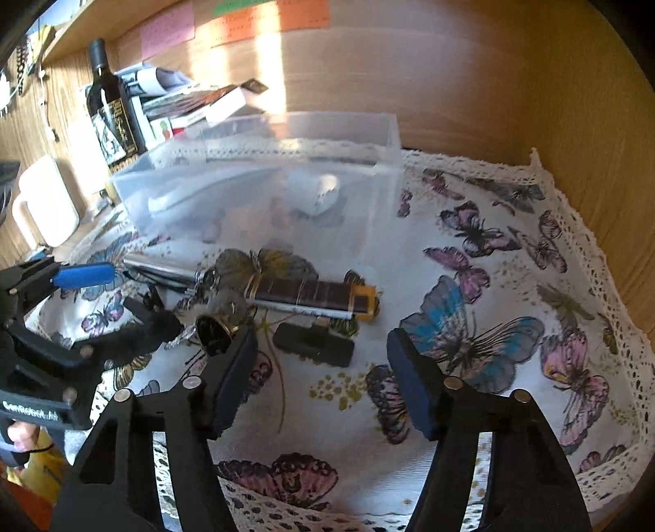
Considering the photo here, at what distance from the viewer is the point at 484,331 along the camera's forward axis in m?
0.128

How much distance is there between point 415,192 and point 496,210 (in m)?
0.093

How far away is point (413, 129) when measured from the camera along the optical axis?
0.328 metres

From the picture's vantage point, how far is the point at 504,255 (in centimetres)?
17.0

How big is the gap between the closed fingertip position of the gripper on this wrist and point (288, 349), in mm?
20

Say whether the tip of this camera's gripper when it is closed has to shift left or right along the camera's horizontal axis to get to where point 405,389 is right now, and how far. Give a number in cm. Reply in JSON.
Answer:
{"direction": "right", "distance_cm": 3.1}

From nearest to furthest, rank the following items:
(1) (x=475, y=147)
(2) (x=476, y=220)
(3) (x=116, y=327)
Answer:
(3) (x=116, y=327)
(2) (x=476, y=220)
(1) (x=475, y=147)

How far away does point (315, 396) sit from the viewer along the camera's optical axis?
11.3 cm

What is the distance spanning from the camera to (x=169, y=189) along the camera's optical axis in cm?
16.1

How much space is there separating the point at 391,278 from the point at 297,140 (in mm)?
250

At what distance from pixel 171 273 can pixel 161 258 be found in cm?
3.6

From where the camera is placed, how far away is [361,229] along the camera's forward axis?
153mm

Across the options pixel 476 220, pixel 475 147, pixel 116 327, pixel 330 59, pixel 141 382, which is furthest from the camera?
pixel 475 147

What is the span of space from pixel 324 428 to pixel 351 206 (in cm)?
11.8

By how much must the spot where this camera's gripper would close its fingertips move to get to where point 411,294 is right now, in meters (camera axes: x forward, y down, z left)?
(0.023, -0.022, -0.055)

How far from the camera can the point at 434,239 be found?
0.187 metres

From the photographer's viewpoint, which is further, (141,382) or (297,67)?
(297,67)

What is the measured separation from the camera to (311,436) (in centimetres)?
9.8

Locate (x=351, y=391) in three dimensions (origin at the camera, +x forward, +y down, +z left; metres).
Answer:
(0.114, 0.059, -0.014)

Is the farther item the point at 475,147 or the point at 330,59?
the point at 475,147

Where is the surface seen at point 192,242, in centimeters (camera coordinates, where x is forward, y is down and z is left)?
(19.6, -2.5, 11.1)

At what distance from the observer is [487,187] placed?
0.822 ft

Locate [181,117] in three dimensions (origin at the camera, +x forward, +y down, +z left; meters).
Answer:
(0.278, -0.226, 0.205)

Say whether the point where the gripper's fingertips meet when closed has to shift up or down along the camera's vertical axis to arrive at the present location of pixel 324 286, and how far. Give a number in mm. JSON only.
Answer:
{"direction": "up", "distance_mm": 28}

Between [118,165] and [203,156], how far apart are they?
13.8 centimetres

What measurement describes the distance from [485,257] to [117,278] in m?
0.318

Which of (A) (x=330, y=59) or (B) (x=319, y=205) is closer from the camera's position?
(B) (x=319, y=205)
